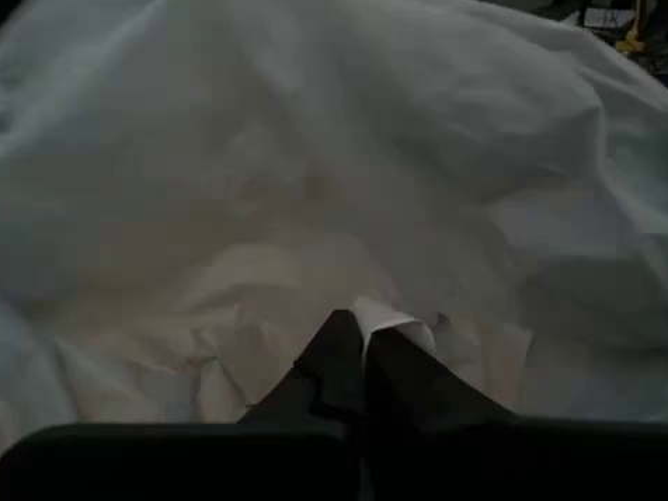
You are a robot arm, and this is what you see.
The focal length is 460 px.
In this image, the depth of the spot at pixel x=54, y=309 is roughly 132 mm.
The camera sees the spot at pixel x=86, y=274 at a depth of 133 mm.
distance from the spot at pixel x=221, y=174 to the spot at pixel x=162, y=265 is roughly 34 mm
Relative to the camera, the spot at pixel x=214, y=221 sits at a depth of 139 mm.
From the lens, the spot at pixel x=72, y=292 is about 134 mm away.
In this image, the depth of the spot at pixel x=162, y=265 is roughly 138 mm.
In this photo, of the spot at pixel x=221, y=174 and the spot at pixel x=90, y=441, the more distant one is the spot at pixel x=221, y=174.
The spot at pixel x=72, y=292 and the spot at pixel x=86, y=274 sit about 7 mm from each other.
